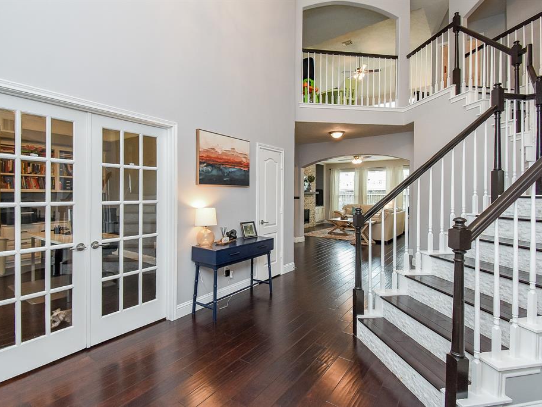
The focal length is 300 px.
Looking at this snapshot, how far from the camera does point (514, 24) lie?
5.92 m

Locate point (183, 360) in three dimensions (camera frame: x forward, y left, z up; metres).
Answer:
(2.44, 0.72, -1.29)

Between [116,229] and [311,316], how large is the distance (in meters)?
2.26

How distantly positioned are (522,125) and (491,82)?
75.4 inches

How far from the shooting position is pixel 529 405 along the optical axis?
170cm

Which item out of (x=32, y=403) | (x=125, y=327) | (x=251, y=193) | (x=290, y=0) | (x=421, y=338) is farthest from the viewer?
(x=290, y=0)

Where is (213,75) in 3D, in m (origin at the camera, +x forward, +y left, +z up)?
(3.63, 0.71, 1.56)

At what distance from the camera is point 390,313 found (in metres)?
2.71

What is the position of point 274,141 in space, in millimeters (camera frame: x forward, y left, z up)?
(4861, -47, 999)

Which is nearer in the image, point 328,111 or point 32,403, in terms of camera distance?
point 32,403

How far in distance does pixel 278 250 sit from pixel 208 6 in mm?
3556

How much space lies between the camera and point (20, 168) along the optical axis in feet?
6.95

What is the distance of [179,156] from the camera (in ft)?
10.6

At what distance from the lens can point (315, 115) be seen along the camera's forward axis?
229 inches

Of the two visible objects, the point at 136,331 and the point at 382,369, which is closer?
the point at 382,369

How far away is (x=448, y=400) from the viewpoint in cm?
171

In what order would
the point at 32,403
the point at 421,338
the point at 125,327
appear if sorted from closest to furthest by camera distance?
the point at 32,403
the point at 421,338
the point at 125,327

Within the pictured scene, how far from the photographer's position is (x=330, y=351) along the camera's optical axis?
2629mm

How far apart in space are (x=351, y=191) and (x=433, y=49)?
6.97 m

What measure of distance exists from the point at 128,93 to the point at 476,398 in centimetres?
339

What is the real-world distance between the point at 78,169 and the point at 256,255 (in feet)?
7.19

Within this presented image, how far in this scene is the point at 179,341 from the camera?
274 cm

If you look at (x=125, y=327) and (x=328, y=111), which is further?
(x=328, y=111)
